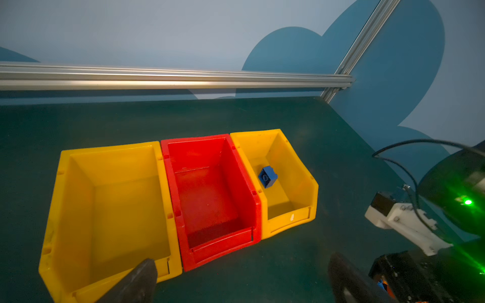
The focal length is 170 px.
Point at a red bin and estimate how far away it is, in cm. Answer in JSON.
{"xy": [216, 203], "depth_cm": 31.2}
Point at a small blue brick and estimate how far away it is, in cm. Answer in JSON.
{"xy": [268, 177], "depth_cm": 34.5}
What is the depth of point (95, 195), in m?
0.271
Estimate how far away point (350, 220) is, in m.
0.376
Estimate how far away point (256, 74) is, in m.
0.482
